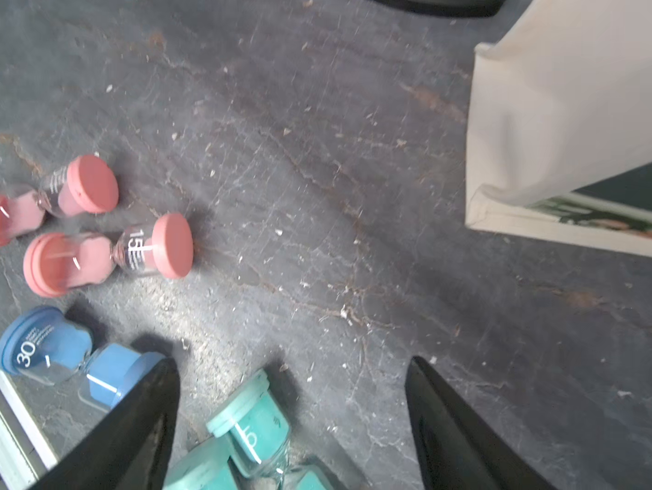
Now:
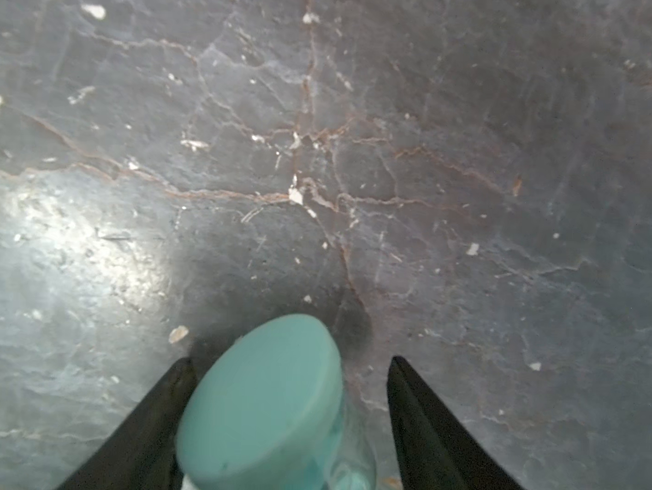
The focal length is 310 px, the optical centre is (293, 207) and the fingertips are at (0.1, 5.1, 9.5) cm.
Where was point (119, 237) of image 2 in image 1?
[269, 317]
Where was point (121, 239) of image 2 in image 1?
[270, 318]
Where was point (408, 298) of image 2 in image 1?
[396, 379]
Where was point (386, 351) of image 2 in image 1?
[383, 408]
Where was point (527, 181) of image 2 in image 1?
[463, 329]
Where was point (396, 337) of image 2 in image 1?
[389, 400]
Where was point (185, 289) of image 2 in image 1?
[290, 346]
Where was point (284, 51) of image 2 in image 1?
[344, 253]
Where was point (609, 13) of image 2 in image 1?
[503, 252]
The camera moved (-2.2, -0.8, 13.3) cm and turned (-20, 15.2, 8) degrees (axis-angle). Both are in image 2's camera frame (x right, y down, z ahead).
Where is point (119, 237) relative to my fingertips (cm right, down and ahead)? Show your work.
Match in image 1: (269, 317)
Lens distortion: small
Without the rotation = (269, 317) rotated by (20, -15.2, -8) degrees = (194, 215)
Parallax in x = 194 - 119 = 75 px
Pixels from centre = 194 - 293 = -99 px
Depth = (focal length * move right - pixels from centre * move ahead) / parallax = (310 * (-2.2) - (-99) * 13.3) / 75 = (-682 - (-1316.7)) / 75 = 634.7 / 75 = 8.5 cm
Right of the camera = (x - centre x) * depth / focal length = (119 - 293) * 8.5 / 310 = -4.8 cm
Down from the camera = (y - centre y) * depth / focal length = (237 - 207) * 8.5 / 310 = 0.8 cm
From the fingertips = (right, down, depth) - fingertips = (-4.8, 0.8, 8.5) - (0.1, 5.1, 9.5) = (-4.9, -4.3, -1.0) cm
Would the fingertips close on that exact spot? no
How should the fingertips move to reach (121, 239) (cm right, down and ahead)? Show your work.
Match in image 1: (270, 318)
Lens distortion: small
Without the rotation = (270, 318) rotated by (20, -15.2, -8) degrees = (196, 216)
Parallax in x = 196 - 121 = 75 px
Pixels from centre = 196 - 293 = -97 px
Depth = (focal length * move right - pixels from centre * move ahead) / parallax = (310 * (-2.2) - (-97) * 13.3) / 75 = (-682 - (-1290.1)) / 75 = 608.1 / 75 = 8.1 cm
Right of the camera = (x - centre x) * depth / focal length = (121 - 293) * 8.1 / 310 = -4.5 cm
Down from the camera = (y - centre y) * depth / focal length = (239 - 207) * 8.1 / 310 = 0.8 cm
From the fingertips = (right, down, depth) - fingertips = (-4.5, 0.8, 8.1) - (0.1, 5.1, 9.5) = (-4.6, -4.3, -1.4) cm
Would the fingertips close on that exact spot? no
